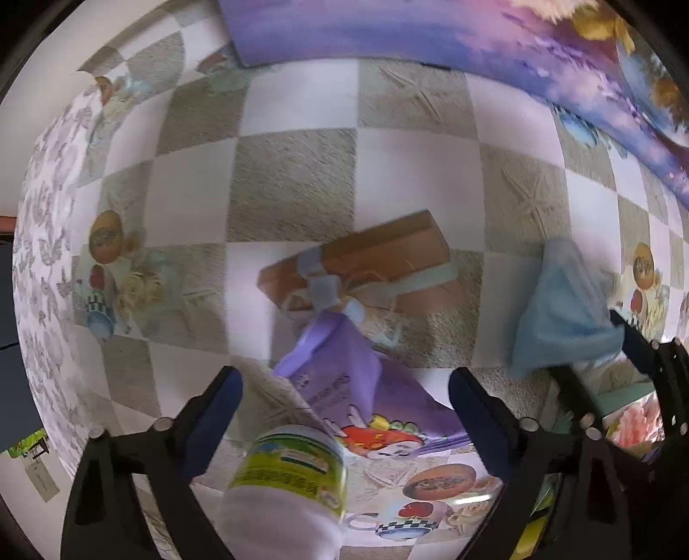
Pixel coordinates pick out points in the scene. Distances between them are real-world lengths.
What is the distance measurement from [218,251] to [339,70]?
0.12 m

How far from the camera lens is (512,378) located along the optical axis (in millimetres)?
123

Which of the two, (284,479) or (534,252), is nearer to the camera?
(284,479)

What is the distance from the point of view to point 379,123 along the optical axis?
111 millimetres

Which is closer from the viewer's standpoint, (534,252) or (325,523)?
(325,523)

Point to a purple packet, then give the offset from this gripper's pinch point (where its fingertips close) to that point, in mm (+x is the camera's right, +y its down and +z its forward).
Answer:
(345,384), offset (1, -3, -40)

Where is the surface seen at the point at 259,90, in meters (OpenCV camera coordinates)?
(-0.048, -0.117, 0.111)

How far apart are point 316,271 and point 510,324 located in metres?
0.10

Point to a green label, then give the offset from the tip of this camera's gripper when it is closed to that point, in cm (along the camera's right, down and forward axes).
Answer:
(293, 465), offset (-2.3, 4.3, -2.9)

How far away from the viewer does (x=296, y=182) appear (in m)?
0.12

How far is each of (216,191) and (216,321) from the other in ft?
0.23

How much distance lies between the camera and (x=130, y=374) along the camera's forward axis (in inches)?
5.37

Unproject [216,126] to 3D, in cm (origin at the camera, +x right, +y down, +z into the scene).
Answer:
(-7.2, -9.6, 11.5)

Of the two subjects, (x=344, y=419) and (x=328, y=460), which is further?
(x=328, y=460)

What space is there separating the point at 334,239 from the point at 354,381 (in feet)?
0.21

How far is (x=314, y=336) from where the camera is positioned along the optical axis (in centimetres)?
9.7

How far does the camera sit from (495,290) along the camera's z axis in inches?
4.64

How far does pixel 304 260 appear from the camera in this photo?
0.12 metres

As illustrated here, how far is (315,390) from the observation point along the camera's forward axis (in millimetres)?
97
